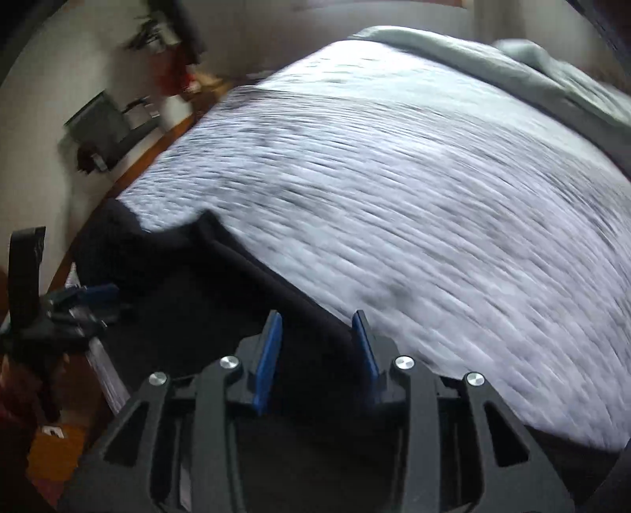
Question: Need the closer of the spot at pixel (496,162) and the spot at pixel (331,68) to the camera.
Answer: spot at pixel (496,162)

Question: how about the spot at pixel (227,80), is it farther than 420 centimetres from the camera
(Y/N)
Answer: N

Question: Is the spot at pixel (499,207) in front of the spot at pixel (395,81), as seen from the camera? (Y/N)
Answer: Y

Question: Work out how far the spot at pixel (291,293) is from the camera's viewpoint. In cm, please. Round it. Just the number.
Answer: 19

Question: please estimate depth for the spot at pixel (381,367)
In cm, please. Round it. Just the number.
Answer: 8

